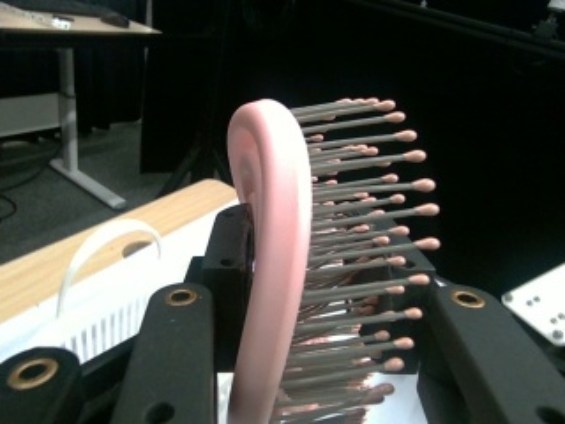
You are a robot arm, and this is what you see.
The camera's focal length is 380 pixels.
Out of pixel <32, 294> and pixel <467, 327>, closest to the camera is pixel <467, 327>.
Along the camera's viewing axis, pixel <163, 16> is 1.388 meters out.
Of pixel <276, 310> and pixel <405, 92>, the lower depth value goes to pixel <276, 310>.
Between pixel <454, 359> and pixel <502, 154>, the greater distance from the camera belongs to pixel <502, 154>.
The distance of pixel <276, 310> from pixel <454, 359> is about 0.031 meters.
